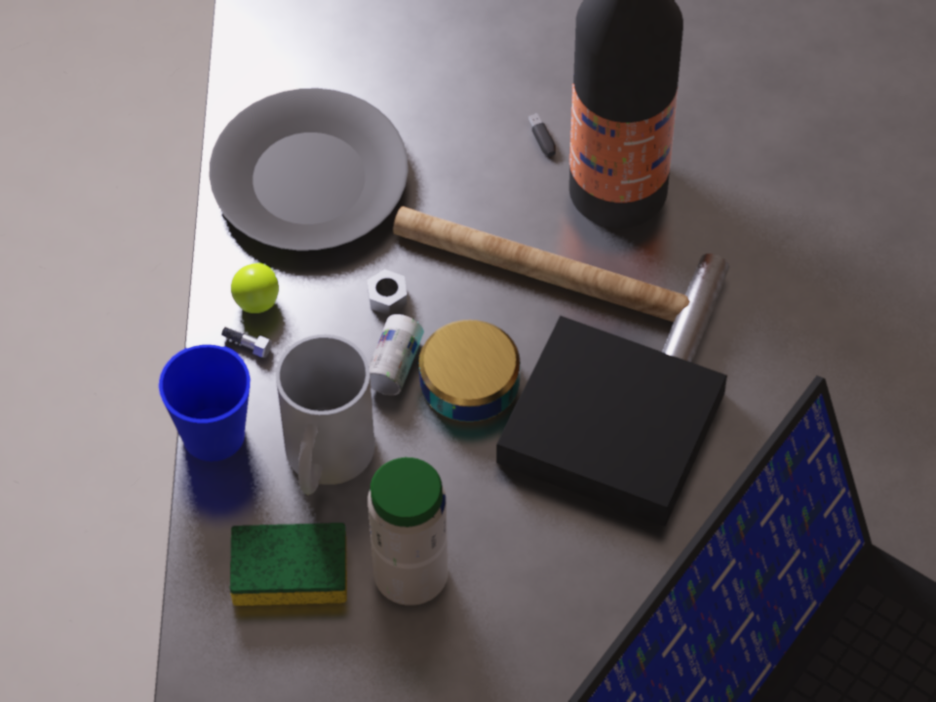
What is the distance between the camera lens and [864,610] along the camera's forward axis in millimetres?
2197

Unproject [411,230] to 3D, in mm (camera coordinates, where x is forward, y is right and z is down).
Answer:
(2386, -49, -105)

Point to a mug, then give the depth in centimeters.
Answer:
[326,387], 228.3 centimeters

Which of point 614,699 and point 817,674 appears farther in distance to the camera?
point 817,674

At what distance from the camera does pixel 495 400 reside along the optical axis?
7.490 feet

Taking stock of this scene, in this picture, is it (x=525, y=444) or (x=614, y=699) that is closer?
(x=614, y=699)

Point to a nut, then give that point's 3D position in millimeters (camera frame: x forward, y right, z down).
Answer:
(387, 282), at (2370, -69, -59)

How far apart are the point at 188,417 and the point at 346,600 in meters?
0.195

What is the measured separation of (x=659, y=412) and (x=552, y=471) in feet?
0.337

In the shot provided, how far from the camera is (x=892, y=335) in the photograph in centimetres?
234.9

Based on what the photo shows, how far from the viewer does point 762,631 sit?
2130 mm

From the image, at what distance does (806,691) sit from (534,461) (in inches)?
11.50

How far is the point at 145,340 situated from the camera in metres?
3.213

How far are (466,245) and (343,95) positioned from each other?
19.8 centimetres

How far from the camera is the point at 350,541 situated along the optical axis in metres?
2.248

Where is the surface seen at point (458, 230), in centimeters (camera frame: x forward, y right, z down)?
(237.9, -0.8, -10.4)

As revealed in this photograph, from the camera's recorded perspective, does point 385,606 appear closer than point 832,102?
Yes

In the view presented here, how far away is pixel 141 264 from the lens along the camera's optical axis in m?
3.269

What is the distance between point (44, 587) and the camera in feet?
9.985
